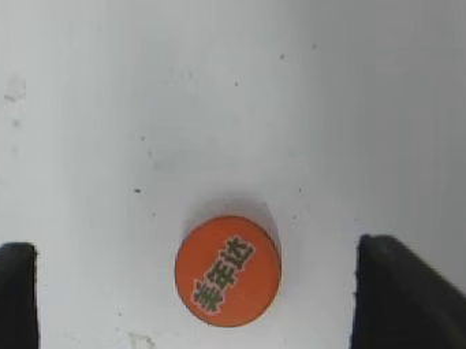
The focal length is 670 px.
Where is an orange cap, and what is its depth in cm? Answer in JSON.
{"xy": [230, 259], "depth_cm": 17.2}
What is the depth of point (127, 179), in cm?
19.4
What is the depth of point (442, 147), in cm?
17.8
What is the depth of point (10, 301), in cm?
10.3
